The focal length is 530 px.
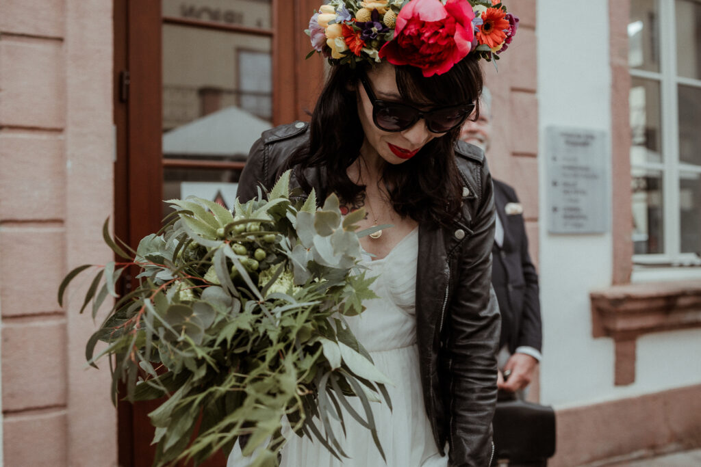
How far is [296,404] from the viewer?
27.0 inches

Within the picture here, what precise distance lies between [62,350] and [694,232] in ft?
14.7

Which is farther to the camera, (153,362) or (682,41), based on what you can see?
(682,41)

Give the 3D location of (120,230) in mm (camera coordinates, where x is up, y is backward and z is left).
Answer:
(16, -2494, 1082)

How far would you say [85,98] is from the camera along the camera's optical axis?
89.4 inches

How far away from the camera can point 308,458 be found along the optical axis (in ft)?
3.86

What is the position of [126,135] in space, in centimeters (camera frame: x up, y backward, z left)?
(47, -251, 106)

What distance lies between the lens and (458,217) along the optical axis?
52.2 inches

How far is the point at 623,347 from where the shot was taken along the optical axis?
348cm

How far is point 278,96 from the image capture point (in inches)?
112

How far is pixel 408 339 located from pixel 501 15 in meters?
0.79

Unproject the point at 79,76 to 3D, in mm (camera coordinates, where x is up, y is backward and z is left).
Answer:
(666, -2258, 1151)

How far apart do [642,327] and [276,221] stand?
3364 mm

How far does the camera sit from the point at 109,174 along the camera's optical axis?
2311 mm

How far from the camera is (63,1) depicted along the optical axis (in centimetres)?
224

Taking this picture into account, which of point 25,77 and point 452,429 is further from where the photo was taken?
point 25,77

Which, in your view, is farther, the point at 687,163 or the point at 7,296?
the point at 687,163

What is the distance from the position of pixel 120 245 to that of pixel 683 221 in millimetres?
4058

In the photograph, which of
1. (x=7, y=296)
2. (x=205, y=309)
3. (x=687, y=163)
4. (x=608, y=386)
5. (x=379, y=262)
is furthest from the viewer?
(x=687, y=163)

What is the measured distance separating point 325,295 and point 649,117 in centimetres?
402

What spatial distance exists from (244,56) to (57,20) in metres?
0.99

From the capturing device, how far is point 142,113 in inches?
99.2

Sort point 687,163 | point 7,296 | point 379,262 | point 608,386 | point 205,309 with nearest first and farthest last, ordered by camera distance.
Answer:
1. point 205,309
2. point 379,262
3. point 7,296
4. point 608,386
5. point 687,163
